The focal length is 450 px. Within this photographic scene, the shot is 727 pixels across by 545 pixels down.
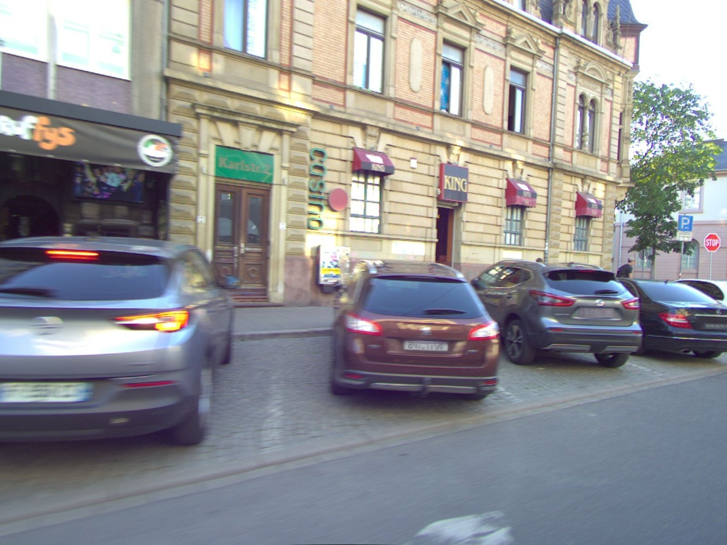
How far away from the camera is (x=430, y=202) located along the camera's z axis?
1459cm

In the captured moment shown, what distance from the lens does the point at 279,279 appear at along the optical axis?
11.5m

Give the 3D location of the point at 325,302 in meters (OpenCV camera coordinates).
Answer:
(-1.09, 0.81, 12.47)

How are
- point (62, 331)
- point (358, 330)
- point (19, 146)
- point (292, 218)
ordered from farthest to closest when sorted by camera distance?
1. point (292, 218)
2. point (19, 146)
3. point (358, 330)
4. point (62, 331)

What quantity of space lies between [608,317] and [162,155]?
25.2ft

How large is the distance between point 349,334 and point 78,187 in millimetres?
7350

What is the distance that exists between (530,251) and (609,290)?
37.6 ft

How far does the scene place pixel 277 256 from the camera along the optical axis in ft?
37.7

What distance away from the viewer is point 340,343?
174 inches

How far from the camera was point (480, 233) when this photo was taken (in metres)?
16.1

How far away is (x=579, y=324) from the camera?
21.5 feet

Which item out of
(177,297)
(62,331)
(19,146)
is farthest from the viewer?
(19,146)

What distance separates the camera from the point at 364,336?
4.29 m

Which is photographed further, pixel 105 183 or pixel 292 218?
pixel 292 218

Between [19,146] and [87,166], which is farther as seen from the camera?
[87,166]

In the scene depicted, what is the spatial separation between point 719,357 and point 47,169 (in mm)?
13156

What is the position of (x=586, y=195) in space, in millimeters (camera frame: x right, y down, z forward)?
(9211, -3047, 18930)

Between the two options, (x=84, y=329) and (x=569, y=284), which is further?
(x=569, y=284)

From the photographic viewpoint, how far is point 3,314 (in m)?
2.61

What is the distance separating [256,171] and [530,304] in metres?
7.33

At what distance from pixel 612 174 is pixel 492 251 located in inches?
344

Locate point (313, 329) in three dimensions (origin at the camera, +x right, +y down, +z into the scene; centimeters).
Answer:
(-95, 104, 850)

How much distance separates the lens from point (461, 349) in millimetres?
4284
